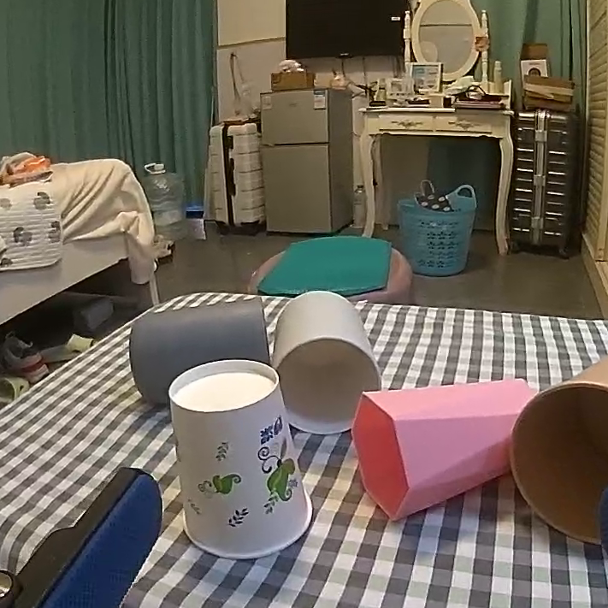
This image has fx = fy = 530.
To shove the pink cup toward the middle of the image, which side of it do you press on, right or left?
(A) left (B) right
(B)
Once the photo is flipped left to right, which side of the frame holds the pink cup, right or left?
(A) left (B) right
(A)
